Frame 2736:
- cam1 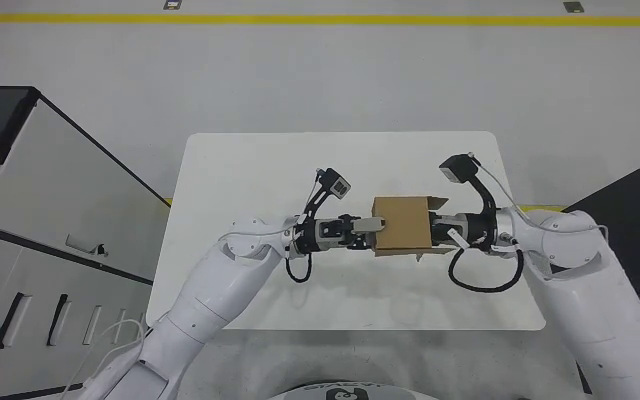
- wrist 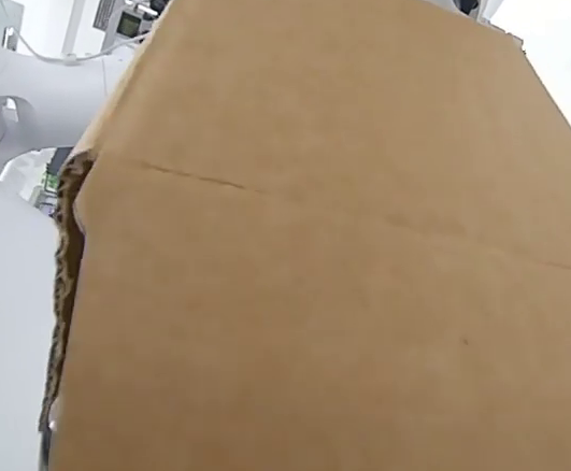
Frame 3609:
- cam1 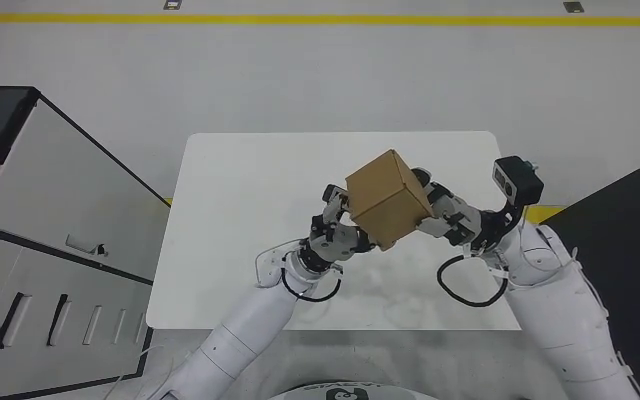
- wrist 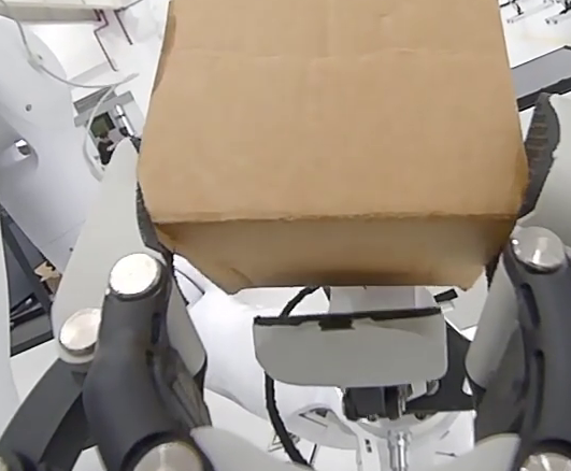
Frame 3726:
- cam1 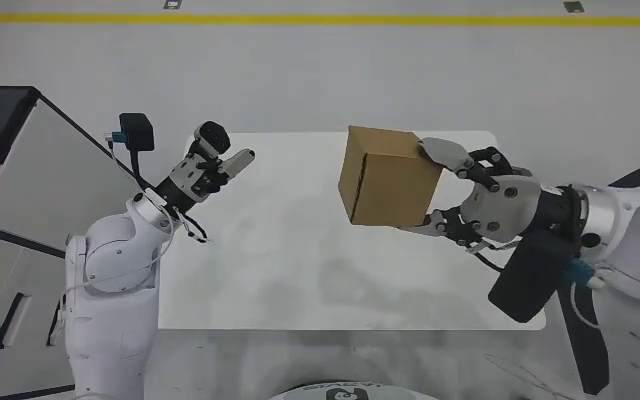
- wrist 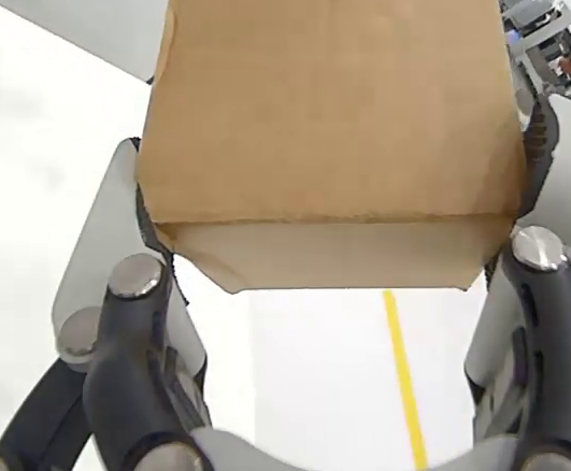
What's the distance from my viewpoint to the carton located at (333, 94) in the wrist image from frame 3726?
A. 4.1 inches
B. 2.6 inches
A. 4.1 inches
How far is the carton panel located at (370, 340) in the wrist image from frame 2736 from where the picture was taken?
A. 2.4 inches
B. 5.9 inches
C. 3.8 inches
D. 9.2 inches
A. 2.4 inches
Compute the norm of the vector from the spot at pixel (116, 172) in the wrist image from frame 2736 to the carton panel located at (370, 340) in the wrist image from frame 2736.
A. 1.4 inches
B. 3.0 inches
A. 1.4 inches
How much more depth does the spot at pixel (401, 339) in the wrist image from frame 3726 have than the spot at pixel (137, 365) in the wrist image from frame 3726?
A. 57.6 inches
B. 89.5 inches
B. 89.5 inches
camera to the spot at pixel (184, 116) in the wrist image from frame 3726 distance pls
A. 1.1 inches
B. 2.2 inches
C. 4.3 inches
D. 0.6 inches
C. 4.3 inches
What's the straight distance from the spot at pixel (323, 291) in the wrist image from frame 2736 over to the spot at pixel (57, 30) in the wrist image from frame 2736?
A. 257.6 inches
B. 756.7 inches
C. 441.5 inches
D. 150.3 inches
A. 257.6 inches
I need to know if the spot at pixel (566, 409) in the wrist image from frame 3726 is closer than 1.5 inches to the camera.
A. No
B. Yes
A. No
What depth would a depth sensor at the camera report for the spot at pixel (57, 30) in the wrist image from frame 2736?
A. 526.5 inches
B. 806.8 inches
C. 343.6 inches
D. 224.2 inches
D. 224.2 inches
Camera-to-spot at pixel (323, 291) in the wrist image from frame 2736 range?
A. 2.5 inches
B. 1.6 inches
A. 2.5 inches
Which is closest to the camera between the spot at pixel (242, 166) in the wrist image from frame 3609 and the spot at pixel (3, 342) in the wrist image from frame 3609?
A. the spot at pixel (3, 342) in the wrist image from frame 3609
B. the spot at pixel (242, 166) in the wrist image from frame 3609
B. the spot at pixel (242, 166) in the wrist image from frame 3609
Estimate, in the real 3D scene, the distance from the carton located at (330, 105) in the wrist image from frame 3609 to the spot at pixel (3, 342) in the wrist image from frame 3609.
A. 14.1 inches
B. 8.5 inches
A. 14.1 inches
